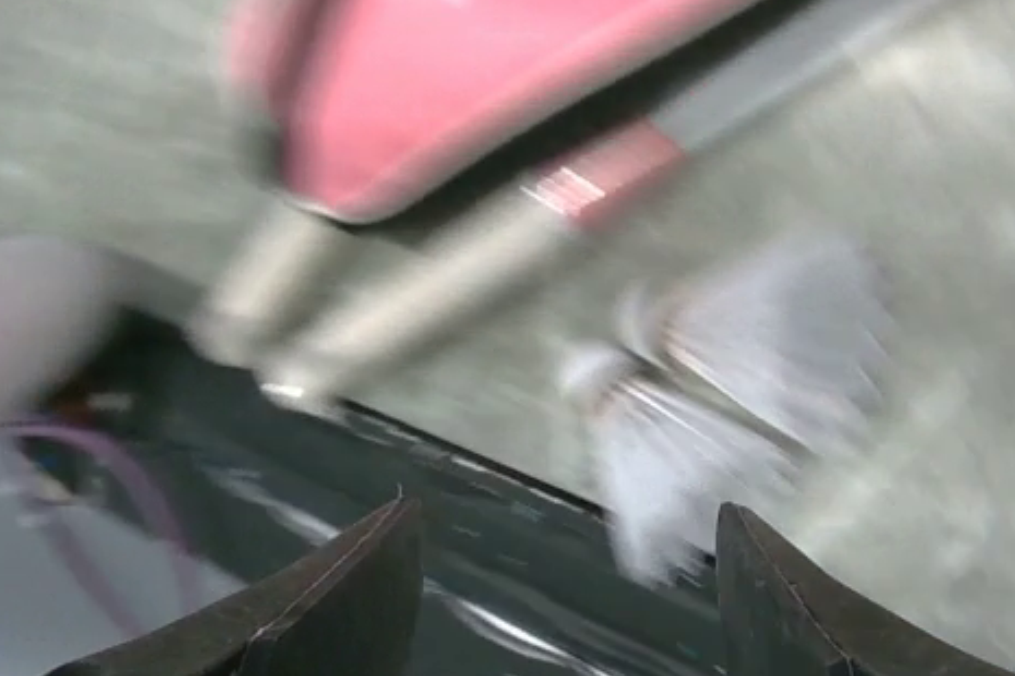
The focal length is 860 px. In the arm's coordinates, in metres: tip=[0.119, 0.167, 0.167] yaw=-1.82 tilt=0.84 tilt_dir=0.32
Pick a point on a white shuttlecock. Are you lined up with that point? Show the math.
White shuttlecock: at (778, 330)
Where the gripper would land if lowered vertically: (832, 391)
Error right in the image ≈ -0.019 m
Error up in the image ≈ 0.019 m
Image right, in the arm's axes = (cos(yaw), sin(yaw)) = (cos(-1.82), sin(-1.82)) = (-0.247, -0.969)
Image up, in the arm's axes = (-sin(yaw), cos(yaw)) = (0.969, -0.247)
Move = error right · image right + error up · image up = -0.019 · (-0.247, -0.969) + 0.019 · (0.969, -0.247) = (0.023, 0.014) m
New position = tip + move = (0.119, 0.167) + (0.023, 0.014) = (0.142, 0.181) m
Distance to move = √(0.023² + 0.014²) = 0.027 m
Lined up (within 0.02 m)? 0.027 ≥ 0.02, so no
